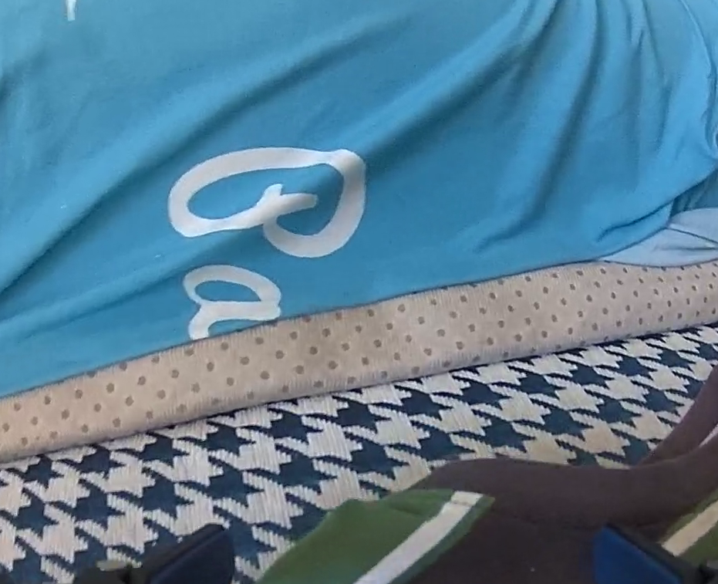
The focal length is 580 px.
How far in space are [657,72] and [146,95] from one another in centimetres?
22.6

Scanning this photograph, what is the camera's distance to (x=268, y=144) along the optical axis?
213 mm

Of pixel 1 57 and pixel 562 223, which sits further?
pixel 562 223

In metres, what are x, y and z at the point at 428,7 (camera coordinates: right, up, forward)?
(0.025, 0.116, 0.211)

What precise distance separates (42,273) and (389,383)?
14.5cm

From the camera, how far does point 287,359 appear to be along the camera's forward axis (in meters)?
0.213

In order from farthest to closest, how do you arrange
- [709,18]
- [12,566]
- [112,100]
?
[709,18] > [112,100] > [12,566]

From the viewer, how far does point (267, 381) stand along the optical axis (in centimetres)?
21.0

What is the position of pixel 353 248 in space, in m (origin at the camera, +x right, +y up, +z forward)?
(-0.002, 0.017, 0.230)

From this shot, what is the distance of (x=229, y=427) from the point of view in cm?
20.5

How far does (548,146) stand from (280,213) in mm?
119

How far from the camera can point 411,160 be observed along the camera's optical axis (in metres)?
0.226

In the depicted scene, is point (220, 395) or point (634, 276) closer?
point (220, 395)

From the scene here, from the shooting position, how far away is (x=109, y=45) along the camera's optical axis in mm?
184

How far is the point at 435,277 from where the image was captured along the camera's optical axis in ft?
0.788

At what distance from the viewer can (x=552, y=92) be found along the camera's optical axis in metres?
0.231

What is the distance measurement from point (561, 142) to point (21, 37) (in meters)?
0.225

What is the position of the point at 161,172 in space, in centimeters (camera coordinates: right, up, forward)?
(-7.3, 4.6, 20.4)

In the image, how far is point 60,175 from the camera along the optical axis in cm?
19.2

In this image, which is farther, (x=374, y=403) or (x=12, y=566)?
(x=374, y=403)

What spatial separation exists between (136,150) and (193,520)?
0.131 meters

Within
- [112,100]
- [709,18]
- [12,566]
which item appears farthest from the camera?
[709,18]

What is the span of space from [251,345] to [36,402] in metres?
0.087
